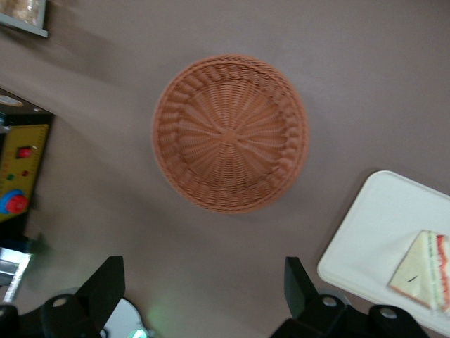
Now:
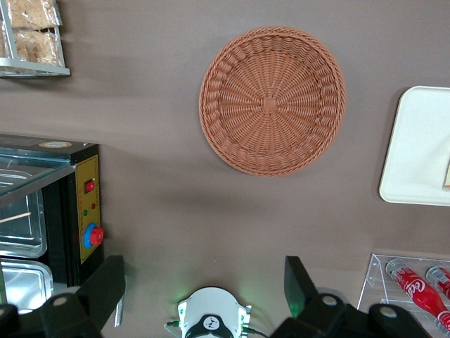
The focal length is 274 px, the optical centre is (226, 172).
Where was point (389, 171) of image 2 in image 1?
[335, 248]
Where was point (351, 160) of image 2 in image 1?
[298, 222]
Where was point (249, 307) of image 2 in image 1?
[152, 332]
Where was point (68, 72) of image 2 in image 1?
[45, 35]
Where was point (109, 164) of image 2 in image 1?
[59, 138]
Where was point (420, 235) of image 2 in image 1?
hidden
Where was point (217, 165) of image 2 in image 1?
[162, 177]
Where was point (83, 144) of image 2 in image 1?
[35, 109]
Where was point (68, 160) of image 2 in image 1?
[1, 120]
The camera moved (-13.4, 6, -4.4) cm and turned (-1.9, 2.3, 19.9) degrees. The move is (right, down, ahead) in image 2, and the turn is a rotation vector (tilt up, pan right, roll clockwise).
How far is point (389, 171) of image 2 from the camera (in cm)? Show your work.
Same point in image 1: (335, 248)
Lens distortion: small
Without the rotation = (335, 248) rotated by (1.9, -2.3, -19.9) degrees = (339, 199)
Shift in x = 339 - 389 = -50 px
Pixels from centre = 339 - 226 = 113 px
Depth = (focal length * move right - pixels from centre * move ahead) / shift = (274 * (-13.4) - 113 * (-4.4)) / (-50) = (-3671.6 - (-497.2)) / (-50) = -3174.4 / (-50) = 63.5 cm
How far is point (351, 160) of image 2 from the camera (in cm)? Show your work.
Same point in image 1: (298, 222)
Lens distortion: small
Without the rotation = (298, 222) rotated by (1.9, -2.3, -19.9) degrees = (297, 187)
Shift in x = 297 - 351 = -54 px
Pixels from centre = 297 - 226 = 71 px
Depth = (focal length * move right - pixels from centre * move ahead) / shift = (274 * (-13.4) - 71 * (-4.4)) / (-54) = (-3671.6 - (-312.4)) / (-54) = -3359.2 / (-54) = 62.2 cm
